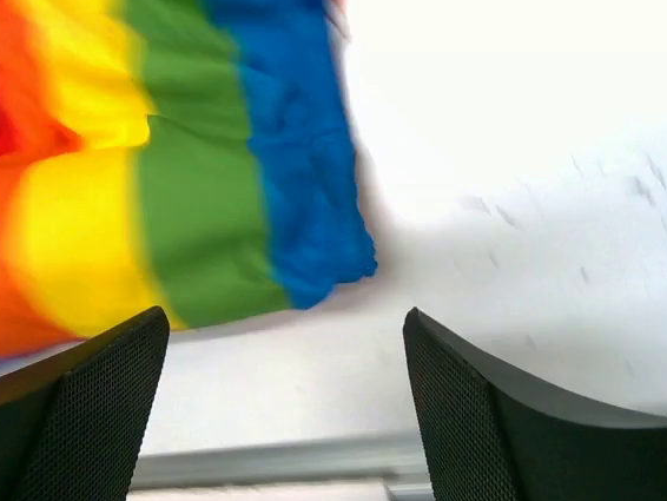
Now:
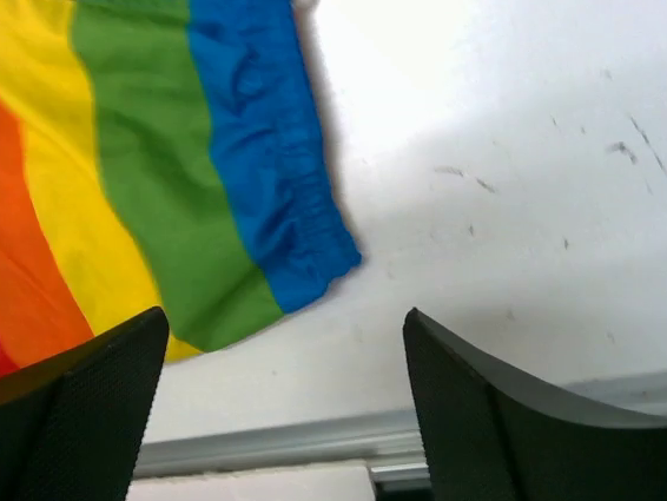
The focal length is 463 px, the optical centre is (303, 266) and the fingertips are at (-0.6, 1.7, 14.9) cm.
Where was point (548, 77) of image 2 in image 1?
[570, 127]
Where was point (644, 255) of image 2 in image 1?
[661, 290]
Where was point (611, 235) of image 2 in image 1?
[629, 270]
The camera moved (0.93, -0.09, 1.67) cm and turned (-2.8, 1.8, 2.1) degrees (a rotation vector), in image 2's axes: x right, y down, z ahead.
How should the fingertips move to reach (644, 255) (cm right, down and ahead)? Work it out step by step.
Match in image 1: (661, 290)
Lens distortion: small
With the camera's turn undone = (661, 290) rotated by (2.8, -1.8, -2.1) degrees = (638, 255)
Parallax in x = 638 − 644 = -6 px, too small to triangulate
Estimated depth ≈ 24.6 cm
Right of the camera ≈ 18.4 cm
Down from the camera ≈ -0.6 cm
From the fingertips = (right, down, depth) − fingertips = (18.4, -0.6, 24.6) − (-0.6, 1.7, 14.9) = (19.0, -2.3, 9.7) cm
Would closing now pinch that exact spot? no
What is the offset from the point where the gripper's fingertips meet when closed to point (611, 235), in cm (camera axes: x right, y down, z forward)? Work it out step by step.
Match in image 1: (629, 270)
Lens distortion: small
With the camera's turn undone = (629, 270) rotated by (2.8, -1.8, -2.1) degrees = (608, 236)
Parallax in x = 608 − 611 = -3 px, too small to triangulate
Estimated depth ≈ 24.8 cm
Right of the camera ≈ 16.7 cm
Down from the camera ≈ -1.7 cm
From the fingertips = (right, down, depth) − fingertips = (16.7, -1.7, 24.8) − (-0.6, 1.7, 14.9) = (17.3, -3.4, 9.9) cm
Would closing now pinch that exact spot? no
